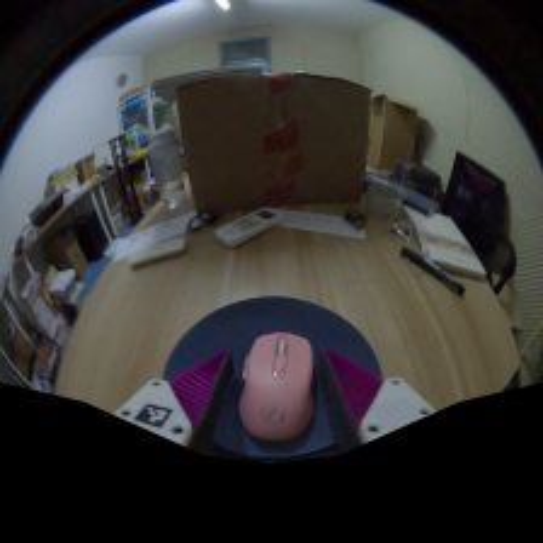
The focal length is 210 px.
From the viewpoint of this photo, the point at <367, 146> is 396 mm away.
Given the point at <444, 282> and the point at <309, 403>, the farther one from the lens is the point at <444, 282>.
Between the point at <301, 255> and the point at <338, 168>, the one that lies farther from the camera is the point at <338, 168>.
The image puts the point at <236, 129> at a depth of 342 mm.
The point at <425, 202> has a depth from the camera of 464 mm.
